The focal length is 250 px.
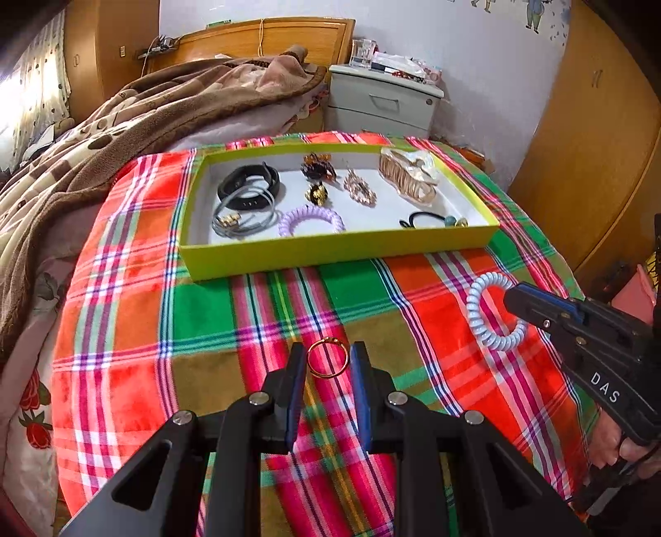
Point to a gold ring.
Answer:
(327, 357)

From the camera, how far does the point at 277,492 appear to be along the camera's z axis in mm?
97

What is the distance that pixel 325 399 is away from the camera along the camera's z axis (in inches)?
5.20

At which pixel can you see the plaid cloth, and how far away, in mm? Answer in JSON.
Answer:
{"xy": [207, 314], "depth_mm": 153}

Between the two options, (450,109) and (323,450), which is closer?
(323,450)

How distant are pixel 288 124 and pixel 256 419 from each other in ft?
2.553

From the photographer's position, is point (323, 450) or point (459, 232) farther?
point (459, 232)

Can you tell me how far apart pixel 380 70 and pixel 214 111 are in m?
0.654

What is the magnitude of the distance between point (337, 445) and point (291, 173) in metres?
0.257

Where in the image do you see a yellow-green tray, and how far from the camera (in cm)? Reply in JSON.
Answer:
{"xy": [331, 248], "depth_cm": 17.3}

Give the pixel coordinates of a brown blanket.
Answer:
(124, 124)

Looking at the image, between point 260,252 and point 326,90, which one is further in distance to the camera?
point 326,90

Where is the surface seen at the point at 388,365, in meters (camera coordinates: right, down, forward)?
(0.037, 0.050, 0.147)

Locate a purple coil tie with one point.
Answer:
(311, 213)

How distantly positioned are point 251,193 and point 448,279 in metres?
0.196

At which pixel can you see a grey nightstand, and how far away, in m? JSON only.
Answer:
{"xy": [380, 99], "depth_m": 0.692}

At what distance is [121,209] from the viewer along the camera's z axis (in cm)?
20.2

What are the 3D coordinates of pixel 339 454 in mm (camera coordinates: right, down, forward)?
(7, 90, 113)

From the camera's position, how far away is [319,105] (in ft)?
2.533

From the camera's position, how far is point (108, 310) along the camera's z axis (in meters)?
0.139

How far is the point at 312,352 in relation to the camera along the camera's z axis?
147 mm

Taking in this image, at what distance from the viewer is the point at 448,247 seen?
209 mm

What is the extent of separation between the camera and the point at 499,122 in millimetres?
883
